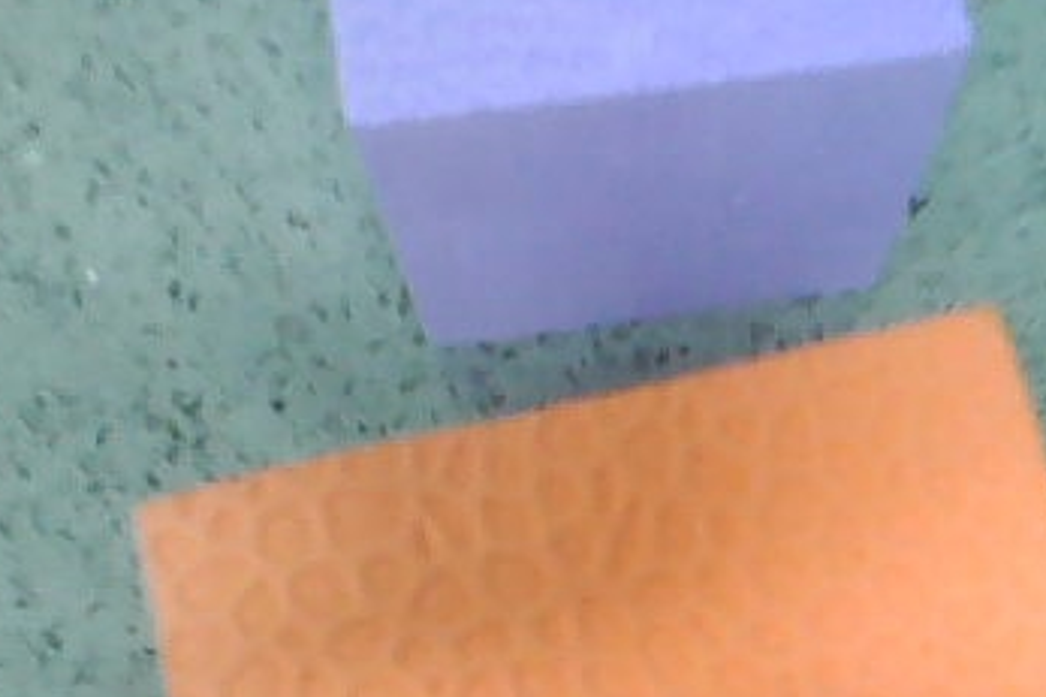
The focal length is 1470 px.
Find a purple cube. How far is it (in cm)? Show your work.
Position in the image: (655, 49)
Edge pixels: (341, 84), (968, 25)
Span in the image = √((968 - 341)² + (84 - 25)²) = 630 px
Physical span ≈ 5.8 cm
Depth = focal length · physical span / span in the image = 1470 · 5.8 / 630 = 13.5 cm
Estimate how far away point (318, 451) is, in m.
0.186
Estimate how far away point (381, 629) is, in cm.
9.1
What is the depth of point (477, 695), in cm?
9.0
